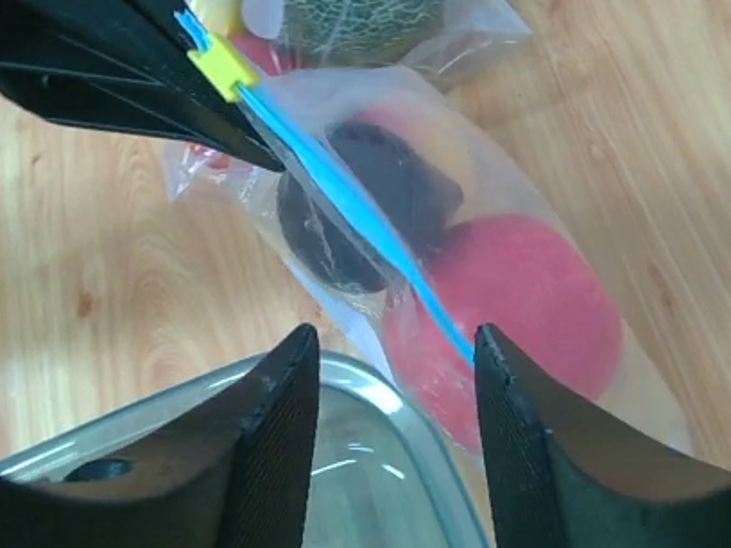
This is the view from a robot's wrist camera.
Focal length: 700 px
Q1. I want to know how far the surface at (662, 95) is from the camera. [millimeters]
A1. 354 mm

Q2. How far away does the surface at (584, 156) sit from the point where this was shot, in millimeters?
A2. 360 mm

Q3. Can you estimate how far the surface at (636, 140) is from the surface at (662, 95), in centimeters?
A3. 2.8 cm

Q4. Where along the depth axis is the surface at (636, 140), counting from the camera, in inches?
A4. 13.9 in

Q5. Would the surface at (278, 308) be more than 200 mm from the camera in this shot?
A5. yep

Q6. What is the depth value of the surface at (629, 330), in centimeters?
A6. 32.9 cm

